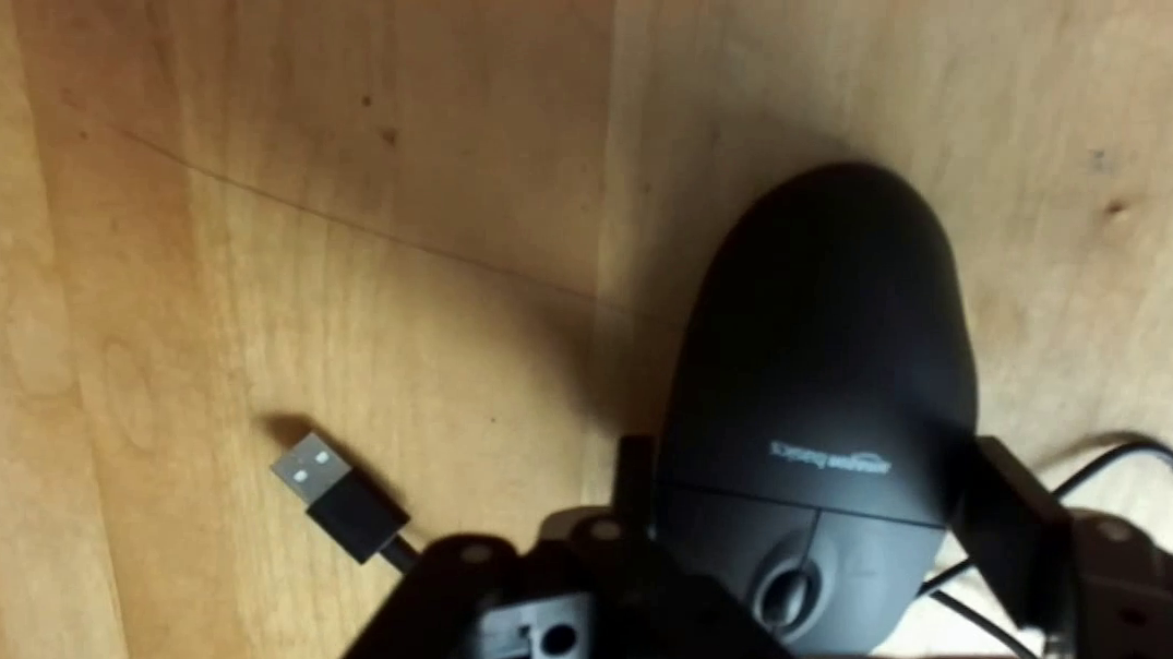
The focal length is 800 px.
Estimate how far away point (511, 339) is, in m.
0.173
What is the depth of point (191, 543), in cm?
19.2
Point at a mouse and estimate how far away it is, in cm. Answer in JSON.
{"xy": [817, 432], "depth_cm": 14.2}
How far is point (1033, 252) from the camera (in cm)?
16.5
